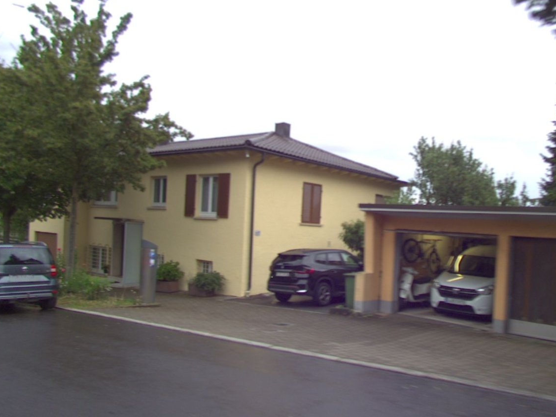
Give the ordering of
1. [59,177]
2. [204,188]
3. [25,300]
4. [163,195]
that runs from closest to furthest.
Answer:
[25,300] < [59,177] < [204,188] < [163,195]

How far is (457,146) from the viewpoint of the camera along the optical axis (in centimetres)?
2140

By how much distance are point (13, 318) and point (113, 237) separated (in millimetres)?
10459

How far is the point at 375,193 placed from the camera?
73.1 feet

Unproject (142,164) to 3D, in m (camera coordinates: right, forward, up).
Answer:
(-3.79, 14.56, 1.18)

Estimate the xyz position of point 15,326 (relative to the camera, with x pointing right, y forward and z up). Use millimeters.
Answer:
(-5073, 10118, -2247)

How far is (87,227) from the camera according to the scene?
23752mm

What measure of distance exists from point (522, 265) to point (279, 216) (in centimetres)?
924

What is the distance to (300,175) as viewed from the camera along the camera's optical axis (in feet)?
60.8

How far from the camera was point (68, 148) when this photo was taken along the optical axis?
1488 centimetres

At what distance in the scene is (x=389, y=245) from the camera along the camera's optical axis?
12291 mm

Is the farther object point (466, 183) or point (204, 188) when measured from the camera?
point (466, 183)

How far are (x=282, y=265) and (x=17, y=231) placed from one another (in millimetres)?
18288

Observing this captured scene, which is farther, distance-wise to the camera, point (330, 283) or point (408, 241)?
point (330, 283)

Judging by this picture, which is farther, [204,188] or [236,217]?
[204,188]

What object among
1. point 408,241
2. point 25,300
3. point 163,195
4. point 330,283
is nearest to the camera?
point 25,300

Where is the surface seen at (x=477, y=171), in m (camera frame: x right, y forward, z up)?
(8.97, 21.37, 1.62)

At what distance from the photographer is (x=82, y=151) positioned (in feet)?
50.6

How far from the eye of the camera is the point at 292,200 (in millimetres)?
18221

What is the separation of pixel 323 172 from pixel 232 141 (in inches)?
148

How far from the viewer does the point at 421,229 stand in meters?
11.8

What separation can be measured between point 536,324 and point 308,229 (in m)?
10.2

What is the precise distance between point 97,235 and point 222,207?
8739 mm
